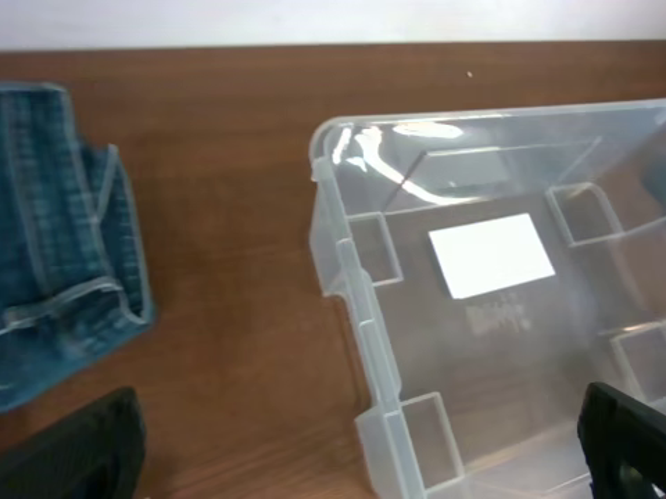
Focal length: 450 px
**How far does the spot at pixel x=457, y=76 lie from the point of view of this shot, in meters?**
0.539 meters

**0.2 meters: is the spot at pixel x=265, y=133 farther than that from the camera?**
Yes

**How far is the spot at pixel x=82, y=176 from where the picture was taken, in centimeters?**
33.5 centimeters

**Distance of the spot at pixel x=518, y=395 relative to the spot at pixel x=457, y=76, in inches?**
14.7 inches

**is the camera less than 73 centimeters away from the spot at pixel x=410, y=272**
Yes

